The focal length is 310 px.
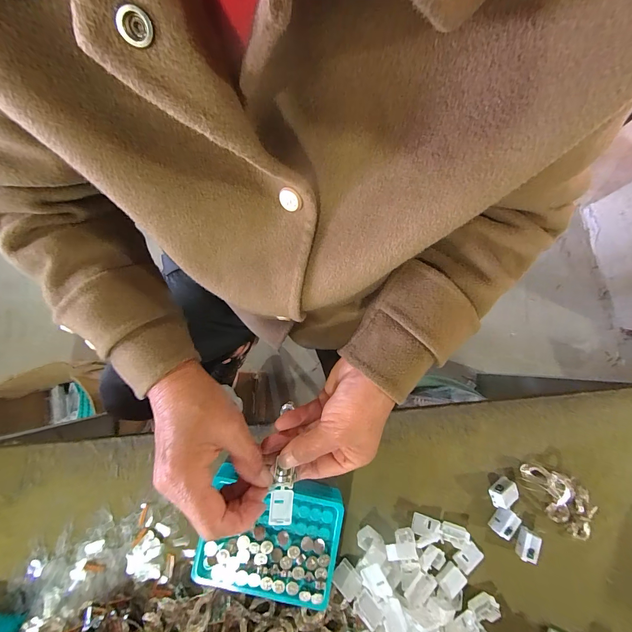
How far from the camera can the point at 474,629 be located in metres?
0.290

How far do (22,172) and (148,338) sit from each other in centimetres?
14.0

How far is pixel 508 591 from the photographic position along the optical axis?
31.1 centimetres

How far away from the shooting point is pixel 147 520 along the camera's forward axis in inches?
12.92

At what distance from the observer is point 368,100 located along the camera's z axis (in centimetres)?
15.8

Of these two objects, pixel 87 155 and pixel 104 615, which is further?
pixel 104 615

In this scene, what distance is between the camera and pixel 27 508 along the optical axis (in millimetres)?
331

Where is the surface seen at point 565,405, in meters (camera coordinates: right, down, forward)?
(0.272, 0.097, 0.337)

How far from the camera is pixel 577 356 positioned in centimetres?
100.8

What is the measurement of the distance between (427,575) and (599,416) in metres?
0.248

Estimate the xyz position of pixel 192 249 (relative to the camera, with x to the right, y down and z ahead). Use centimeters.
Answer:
(-8.6, -4.7, 21.7)

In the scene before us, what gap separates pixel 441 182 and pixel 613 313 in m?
1.238

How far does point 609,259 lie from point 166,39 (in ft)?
4.336

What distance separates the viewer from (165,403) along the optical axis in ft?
0.781

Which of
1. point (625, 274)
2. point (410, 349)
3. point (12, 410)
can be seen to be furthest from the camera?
point (625, 274)

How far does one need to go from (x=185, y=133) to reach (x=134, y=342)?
0.516 ft

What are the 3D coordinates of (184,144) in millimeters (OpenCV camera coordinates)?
(-74, -97, 175)

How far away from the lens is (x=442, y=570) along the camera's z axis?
0.306m

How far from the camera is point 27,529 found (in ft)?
1.071

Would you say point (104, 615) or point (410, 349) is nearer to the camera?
point (410, 349)

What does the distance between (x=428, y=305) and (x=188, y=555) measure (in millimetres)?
348

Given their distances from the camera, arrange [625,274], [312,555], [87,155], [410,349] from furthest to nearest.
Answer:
[625,274], [312,555], [410,349], [87,155]

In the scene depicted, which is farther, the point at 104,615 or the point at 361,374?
the point at 104,615
